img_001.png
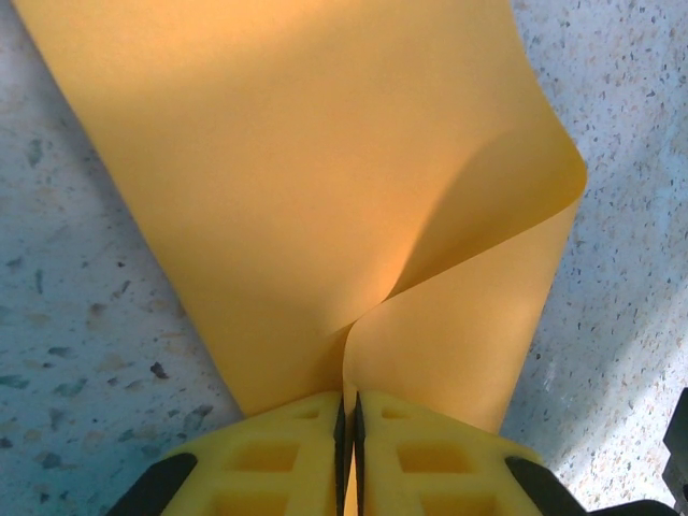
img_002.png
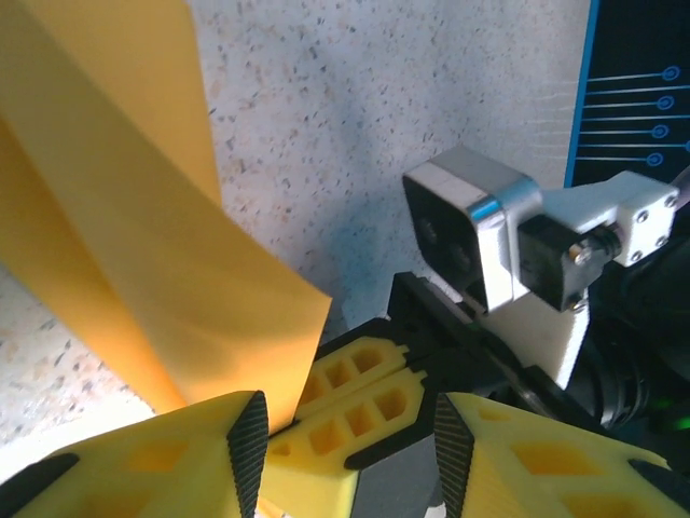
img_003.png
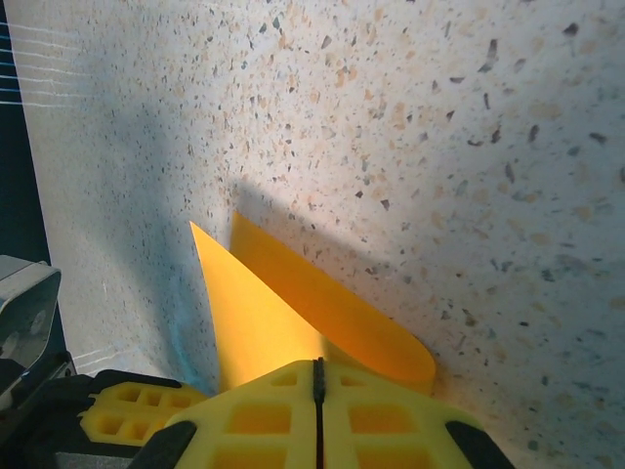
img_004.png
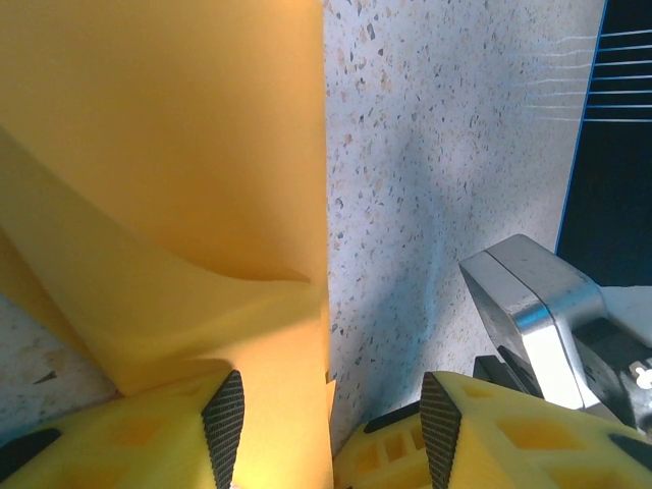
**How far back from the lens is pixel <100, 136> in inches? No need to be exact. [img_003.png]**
11 inches

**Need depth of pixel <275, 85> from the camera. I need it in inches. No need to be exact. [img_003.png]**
5 inches

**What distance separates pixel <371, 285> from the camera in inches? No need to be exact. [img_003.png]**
4 inches

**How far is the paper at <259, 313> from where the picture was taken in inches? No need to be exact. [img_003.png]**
5 inches

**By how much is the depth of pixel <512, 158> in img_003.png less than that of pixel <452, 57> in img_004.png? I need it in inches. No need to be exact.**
4 inches

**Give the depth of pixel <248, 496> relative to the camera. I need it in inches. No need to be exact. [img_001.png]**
2 inches

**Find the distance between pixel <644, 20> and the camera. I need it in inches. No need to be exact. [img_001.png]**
5 inches

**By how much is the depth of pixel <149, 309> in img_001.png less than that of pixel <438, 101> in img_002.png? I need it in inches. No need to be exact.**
7 inches

